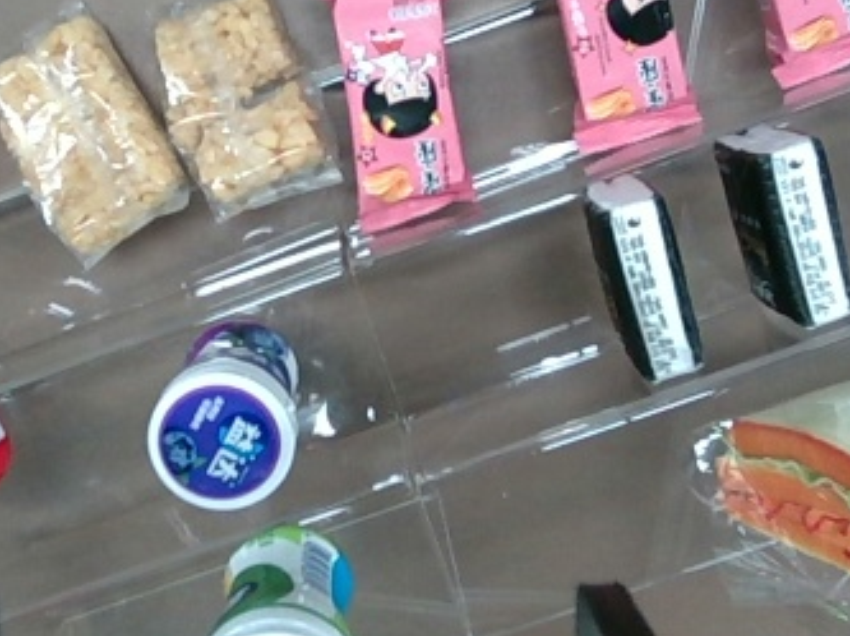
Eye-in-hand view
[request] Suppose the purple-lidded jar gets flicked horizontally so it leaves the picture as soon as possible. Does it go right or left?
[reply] left
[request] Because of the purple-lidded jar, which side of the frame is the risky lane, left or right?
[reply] left
